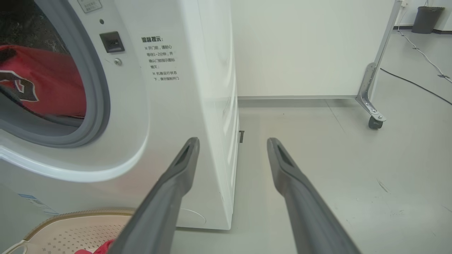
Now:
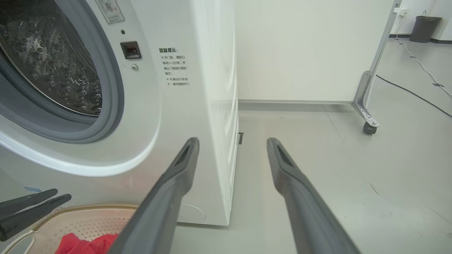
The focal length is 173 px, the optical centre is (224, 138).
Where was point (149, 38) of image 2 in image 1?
[130, 27]
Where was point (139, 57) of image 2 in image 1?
[121, 50]
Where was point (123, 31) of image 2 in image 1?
[101, 21]
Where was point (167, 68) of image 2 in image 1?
[152, 60]
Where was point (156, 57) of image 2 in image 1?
[139, 48]
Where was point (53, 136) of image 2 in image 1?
[41, 140]
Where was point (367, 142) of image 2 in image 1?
[373, 138]
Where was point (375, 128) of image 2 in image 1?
[381, 122]
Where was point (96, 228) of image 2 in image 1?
[91, 235]
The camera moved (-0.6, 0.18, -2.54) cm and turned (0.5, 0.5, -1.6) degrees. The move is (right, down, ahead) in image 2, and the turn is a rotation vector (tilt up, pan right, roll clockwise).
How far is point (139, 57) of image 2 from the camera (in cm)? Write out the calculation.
In image 1: (121, 50)
Lens distortion: small
Corrected for the turn = (121, 50) rotated by (-0.5, -0.5, 1.6) degrees = (122, 49)
Disparity in x = 122 - 139 = -17 px
Pixels from centre = 122 - 224 = -102 px
Depth = (focal length * move right - pixels from centre * move ahead) / disparity = (173 * (-0.6) - (-102) * (-2.54)) / (-17) = (-103.8 - 259.08) / (-17) = -362.88 / (-17) = 21.3 cm
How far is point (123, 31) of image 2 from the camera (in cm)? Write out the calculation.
In image 1: (101, 21)
Lens distortion: small
Corrected for the turn = (101, 21) rotated by (-0.5, -0.5, 1.6) degrees = (103, 19)
Disparity in x = 103 - 123 = -20 px
Pixels from centre = 103 - 224 = -121 px
Depth = (focal length * move right - pixels from centre * move ahead) / disparity = (173 * (-0.6) - (-121) * (-2.54)) / (-20) = (-103.8 - 307.34) / (-20) = -411.14 / (-20) = 20.6 cm
